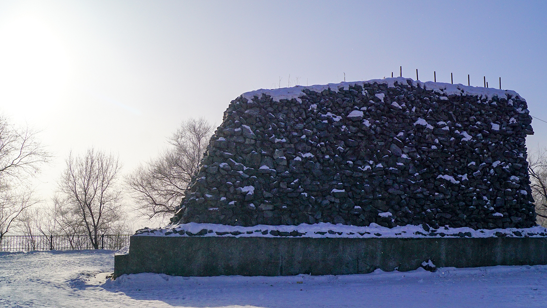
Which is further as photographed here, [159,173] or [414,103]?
[159,173]

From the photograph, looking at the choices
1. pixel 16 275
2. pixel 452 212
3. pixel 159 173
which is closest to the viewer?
pixel 16 275

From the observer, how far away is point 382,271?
9.35 meters

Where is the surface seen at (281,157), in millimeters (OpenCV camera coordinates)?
(220, 100, 10182)

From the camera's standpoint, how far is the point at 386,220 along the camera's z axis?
33.3ft

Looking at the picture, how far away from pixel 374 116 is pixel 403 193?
2.29m

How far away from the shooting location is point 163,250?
8.62m

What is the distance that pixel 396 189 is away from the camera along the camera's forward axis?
1051cm

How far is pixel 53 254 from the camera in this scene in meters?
14.7

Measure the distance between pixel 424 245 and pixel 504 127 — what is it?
500 cm

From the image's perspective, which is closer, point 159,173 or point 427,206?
point 427,206

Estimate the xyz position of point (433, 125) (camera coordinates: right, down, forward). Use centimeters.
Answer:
(470, -83, 1140)

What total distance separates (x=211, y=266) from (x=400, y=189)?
5.48 metres

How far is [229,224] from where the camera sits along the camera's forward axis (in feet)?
30.9

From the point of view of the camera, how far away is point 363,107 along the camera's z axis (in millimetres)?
11096

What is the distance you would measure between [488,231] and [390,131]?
3849mm

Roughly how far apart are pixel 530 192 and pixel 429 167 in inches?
141

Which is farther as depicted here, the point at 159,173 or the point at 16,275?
the point at 159,173

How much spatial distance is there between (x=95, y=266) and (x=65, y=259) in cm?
272

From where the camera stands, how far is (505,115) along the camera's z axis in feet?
39.8

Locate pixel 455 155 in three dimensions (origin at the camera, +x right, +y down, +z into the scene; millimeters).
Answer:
(5310, 42, 11336)

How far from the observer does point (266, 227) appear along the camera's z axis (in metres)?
9.29

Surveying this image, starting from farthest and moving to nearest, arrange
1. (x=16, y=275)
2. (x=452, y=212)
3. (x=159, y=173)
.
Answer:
(x=159, y=173), (x=452, y=212), (x=16, y=275)
